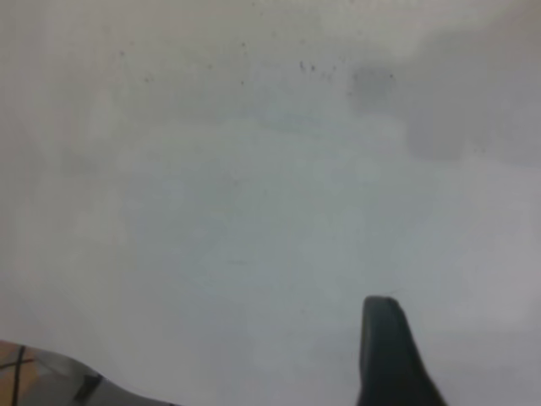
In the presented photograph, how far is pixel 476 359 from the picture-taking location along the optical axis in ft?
0.93

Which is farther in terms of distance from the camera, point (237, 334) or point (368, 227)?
point (237, 334)

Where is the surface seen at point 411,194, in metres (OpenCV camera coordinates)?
(0.070, -0.006, 0.249)

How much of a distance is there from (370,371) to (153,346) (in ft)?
0.89

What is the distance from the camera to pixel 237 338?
1.046ft

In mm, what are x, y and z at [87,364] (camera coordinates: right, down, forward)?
(-125, 110, 363)

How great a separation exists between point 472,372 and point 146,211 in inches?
7.99

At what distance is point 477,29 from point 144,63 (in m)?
0.15

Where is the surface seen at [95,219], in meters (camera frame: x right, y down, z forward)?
(-0.100, 0.007, 0.302)

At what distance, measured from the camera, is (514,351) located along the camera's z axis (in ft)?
0.91

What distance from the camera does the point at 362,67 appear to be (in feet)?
0.75

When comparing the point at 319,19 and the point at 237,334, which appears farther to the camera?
the point at 237,334

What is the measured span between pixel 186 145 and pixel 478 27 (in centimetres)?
14.4

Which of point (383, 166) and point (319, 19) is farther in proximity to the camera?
point (383, 166)

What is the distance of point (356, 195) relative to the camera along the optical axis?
256 mm

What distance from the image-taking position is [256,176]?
10.40 inches

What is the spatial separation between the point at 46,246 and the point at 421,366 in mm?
280

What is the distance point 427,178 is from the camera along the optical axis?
0.799ft

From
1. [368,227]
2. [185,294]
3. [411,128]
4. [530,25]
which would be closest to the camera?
[530,25]

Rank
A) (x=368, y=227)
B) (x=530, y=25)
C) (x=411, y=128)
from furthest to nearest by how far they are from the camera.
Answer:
(x=368, y=227) > (x=411, y=128) > (x=530, y=25)

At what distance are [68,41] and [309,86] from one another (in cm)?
12.1

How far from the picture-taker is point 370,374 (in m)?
0.09

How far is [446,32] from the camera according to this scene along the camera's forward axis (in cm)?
21.4
